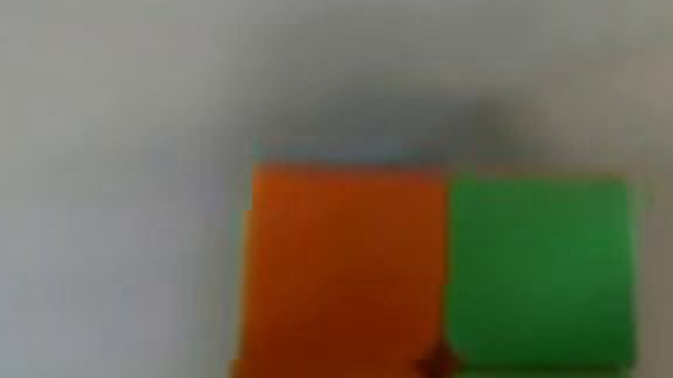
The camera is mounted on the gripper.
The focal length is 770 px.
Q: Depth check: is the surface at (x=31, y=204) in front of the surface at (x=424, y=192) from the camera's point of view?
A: no
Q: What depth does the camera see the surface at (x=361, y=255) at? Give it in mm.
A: 124 mm
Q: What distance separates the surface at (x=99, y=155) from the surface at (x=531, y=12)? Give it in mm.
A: 105 mm
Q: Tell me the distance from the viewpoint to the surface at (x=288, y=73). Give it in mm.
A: 183 mm
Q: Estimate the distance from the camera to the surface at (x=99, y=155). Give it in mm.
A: 184 mm
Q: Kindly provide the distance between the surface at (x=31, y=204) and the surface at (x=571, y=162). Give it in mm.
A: 122 mm
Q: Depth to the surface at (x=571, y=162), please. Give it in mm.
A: 173 mm
